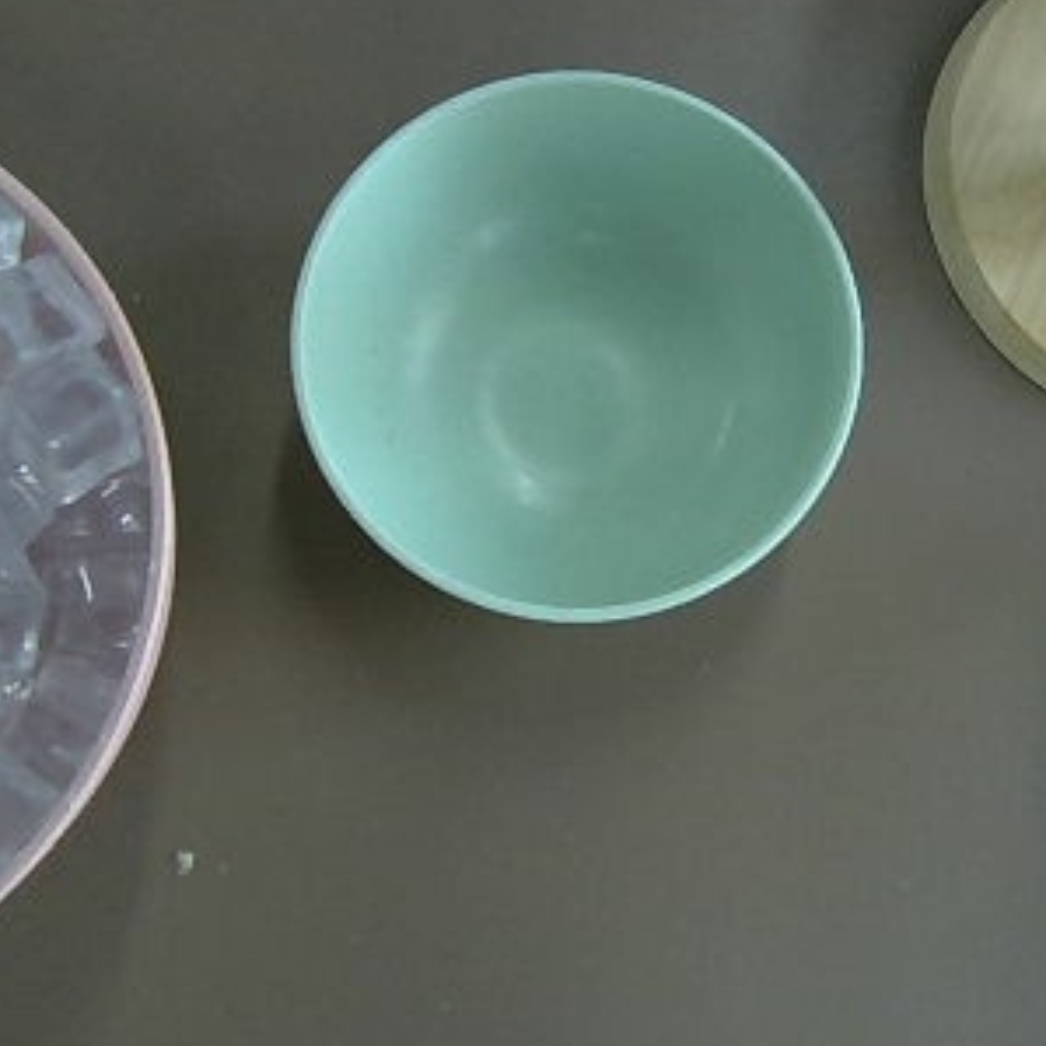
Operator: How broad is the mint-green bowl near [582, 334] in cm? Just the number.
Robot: 13.4
